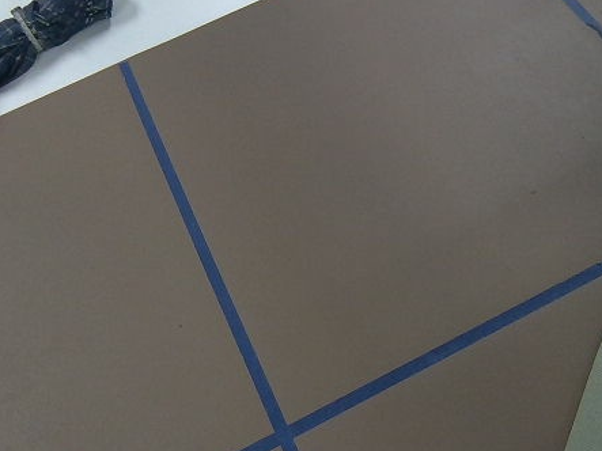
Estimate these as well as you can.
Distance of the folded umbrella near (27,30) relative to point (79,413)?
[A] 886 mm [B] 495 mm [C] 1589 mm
B

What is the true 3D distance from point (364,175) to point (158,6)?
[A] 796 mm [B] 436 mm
B

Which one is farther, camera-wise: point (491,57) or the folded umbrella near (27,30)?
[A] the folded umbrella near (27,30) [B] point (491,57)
A

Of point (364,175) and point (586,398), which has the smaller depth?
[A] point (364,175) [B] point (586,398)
B

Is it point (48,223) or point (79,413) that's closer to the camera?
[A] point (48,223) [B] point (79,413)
B

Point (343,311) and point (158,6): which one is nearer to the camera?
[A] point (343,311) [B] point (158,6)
A

